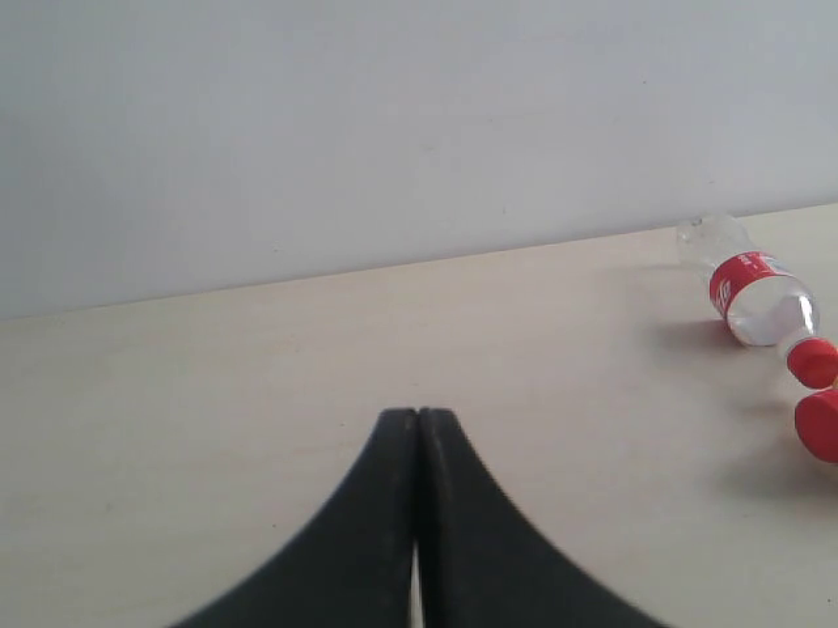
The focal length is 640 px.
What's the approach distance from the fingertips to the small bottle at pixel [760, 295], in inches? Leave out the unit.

13.7

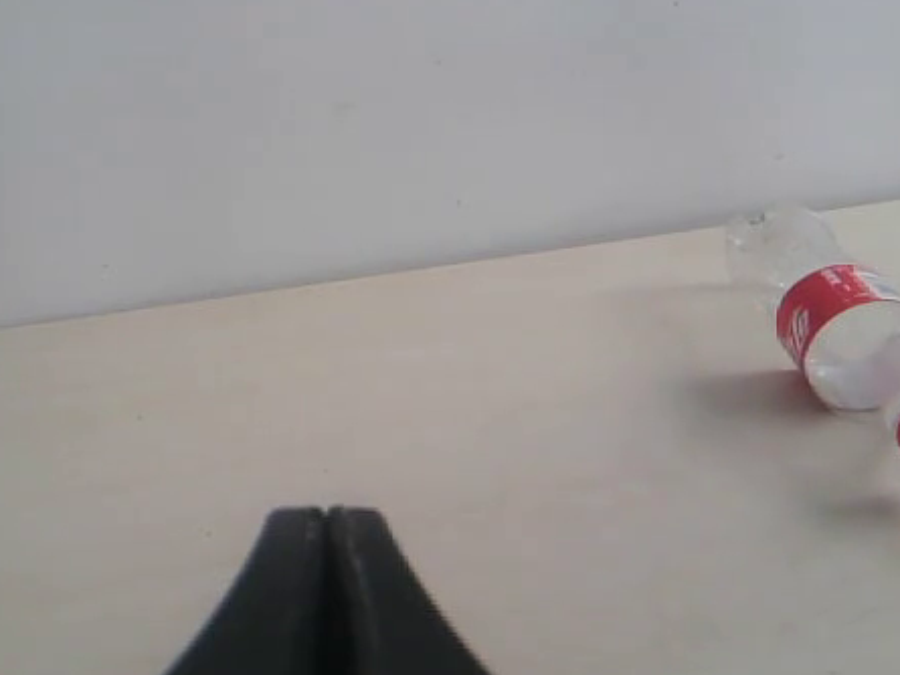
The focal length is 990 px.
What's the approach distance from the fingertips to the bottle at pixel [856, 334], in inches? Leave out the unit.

13.7

